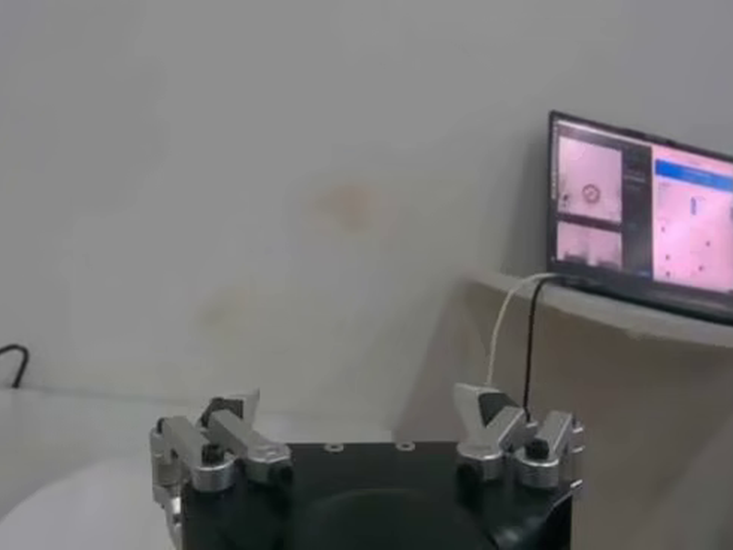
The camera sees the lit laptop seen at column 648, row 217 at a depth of 31 inches.
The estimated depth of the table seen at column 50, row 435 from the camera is 21 inches.
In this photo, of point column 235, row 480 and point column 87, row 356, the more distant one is point column 87, row 356.
